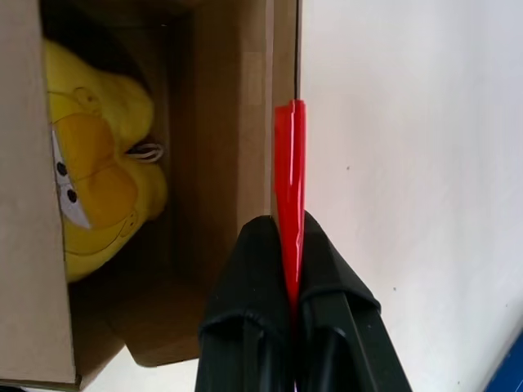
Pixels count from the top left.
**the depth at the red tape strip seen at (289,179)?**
6.6 centimeters.

